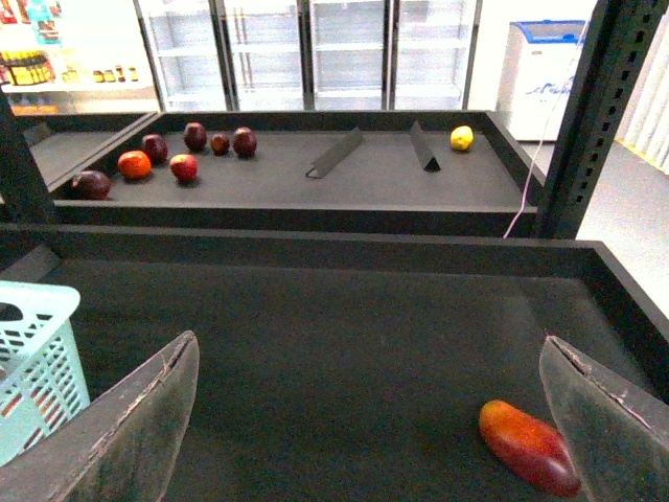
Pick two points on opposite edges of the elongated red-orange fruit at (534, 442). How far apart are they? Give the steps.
Physical size ≈ 6.6 cm
Edge pixels: (515, 473), (546, 424)
Apparent size = √((546 - 515)² + (473 - 424)²) = 58 px
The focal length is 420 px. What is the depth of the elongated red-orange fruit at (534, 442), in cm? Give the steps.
Depth = focal length × physical size / apparent size = 420 × 6.6 / 58 = 47.8 cm
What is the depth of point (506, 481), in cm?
46.8
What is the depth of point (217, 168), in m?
1.21
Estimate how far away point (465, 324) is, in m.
0.69
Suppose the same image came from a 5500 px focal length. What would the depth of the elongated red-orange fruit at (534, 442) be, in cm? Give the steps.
Depth = focal length × physical size / apparent size = 5500 × 6.6 / 58 = 625.9 cm
